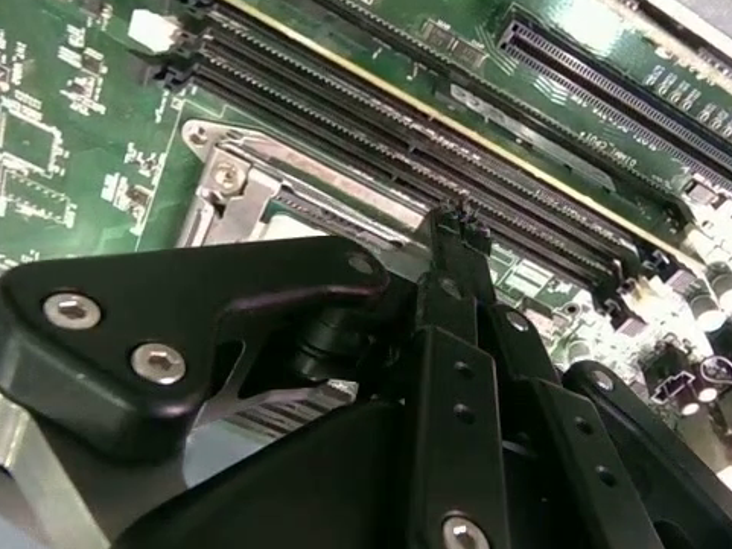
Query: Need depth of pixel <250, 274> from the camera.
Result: about 9 centimeters
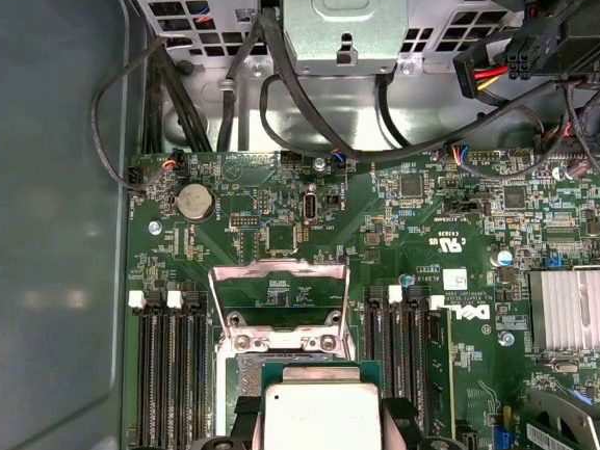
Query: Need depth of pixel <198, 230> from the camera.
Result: about 23 centimeters
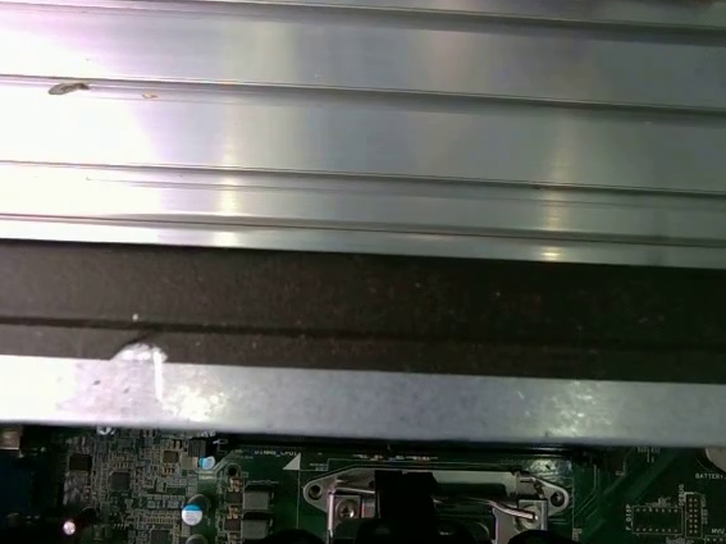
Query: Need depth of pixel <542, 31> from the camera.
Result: about 24 centimeters
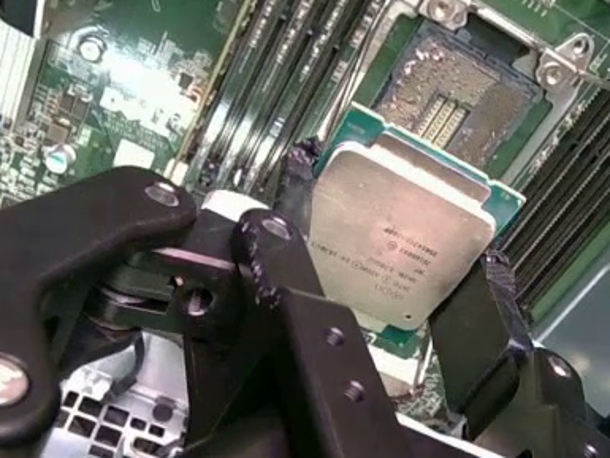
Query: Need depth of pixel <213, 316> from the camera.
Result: about 11 centimeters
